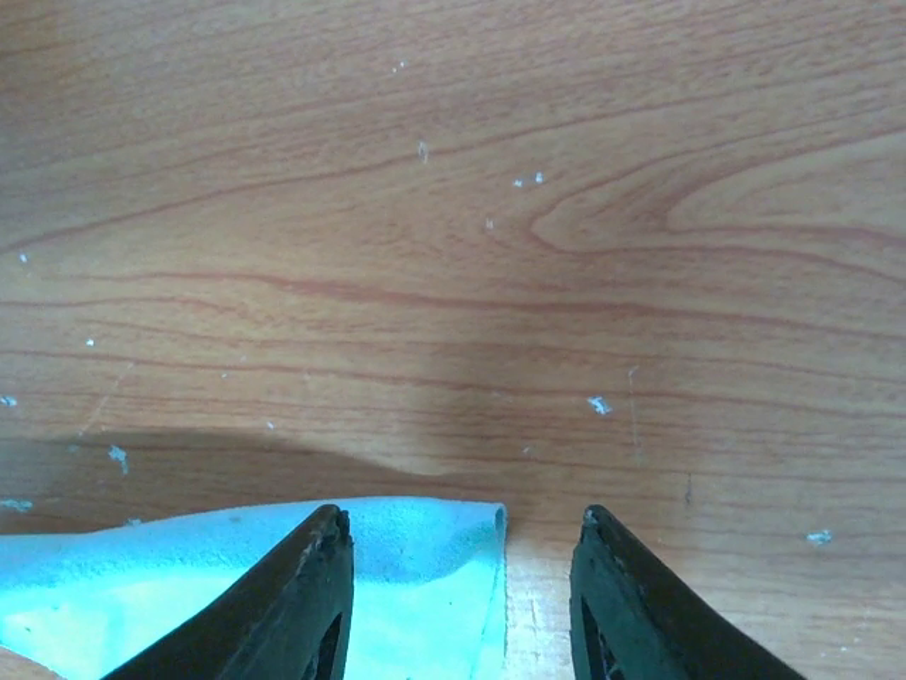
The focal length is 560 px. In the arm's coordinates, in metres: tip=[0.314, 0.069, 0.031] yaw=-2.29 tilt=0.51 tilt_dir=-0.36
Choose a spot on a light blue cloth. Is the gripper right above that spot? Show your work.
Light blue cloth: pixel (87, 598)
Where the gripper would land: (482, 489)
Gap right in the picture ≈ -0.096 m
Gap up in the picture ≈ -0.031 m
Picture right, in the arm's axes = (cos(yaw), sin(yaw)) = (cos(-2.29), sin(-2.29)) = (-0.659, -0.752)
Picture up, in the arm's axes = (-sin(yaw), cos(yaw)) = (0.752, -0.659)
Move = gap right · picture right + gap up · picture up = -0.096 · (-0.659, -0.752) + (-0.031) · (0.752, -0.659) = (0.040, 0.093) m
Target = tip + move = (0.314, 0.069) + (0.040, 0.093) = (0.354, 0.162) m
Distance to move = √(0.040² + 0.093²) = 0.101 m
Lined up (within 0.02 m)? 0.101 ≥ 0.02, so no
